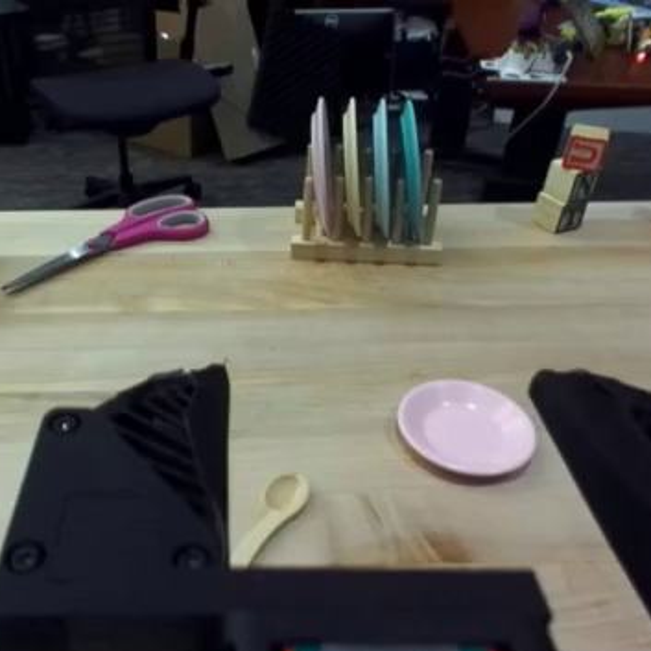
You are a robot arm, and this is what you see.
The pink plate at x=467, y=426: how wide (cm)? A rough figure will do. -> 8 cm or so.
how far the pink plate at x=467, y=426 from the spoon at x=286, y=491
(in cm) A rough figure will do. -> The distance is about 12 cm.
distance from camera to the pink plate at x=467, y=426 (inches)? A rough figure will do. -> Estimated at 16 in.
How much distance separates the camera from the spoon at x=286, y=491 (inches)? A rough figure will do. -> It's 15 in away.
